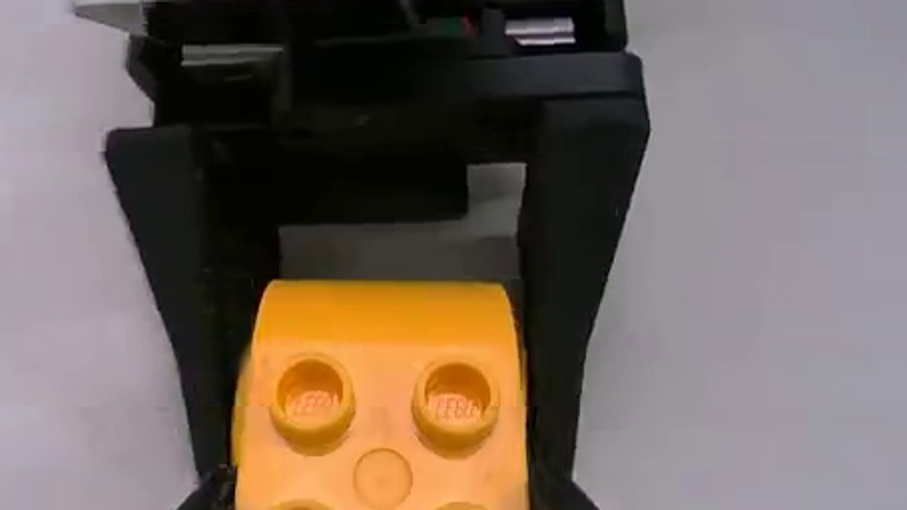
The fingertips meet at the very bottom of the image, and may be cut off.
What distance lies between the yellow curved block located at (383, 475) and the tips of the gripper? The yellow curved block located at (383, 475) sits 1.3 cm from the gripper's fingertips.
